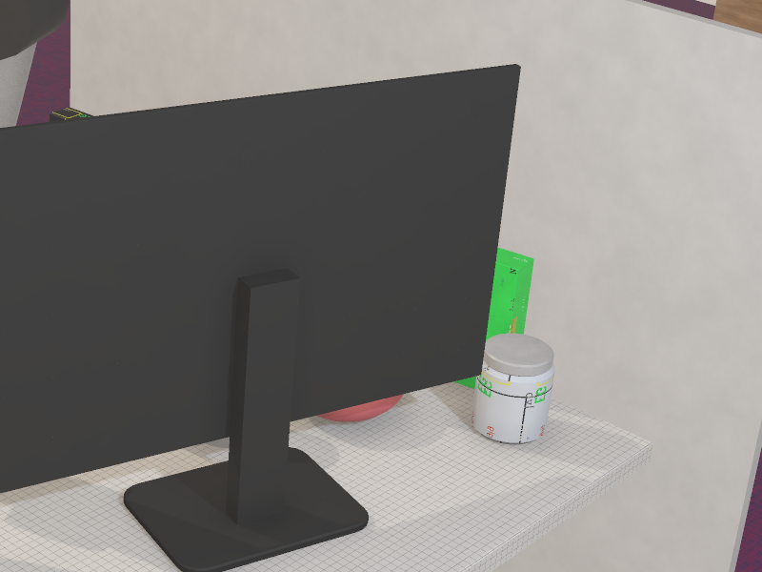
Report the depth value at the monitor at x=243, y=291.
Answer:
Approximately 157 cm.
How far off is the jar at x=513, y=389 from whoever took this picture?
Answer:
Approximately 185 cm.
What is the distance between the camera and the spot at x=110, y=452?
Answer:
Approximately 158 cm.
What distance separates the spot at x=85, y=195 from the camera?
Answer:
Approximately 144 cm.
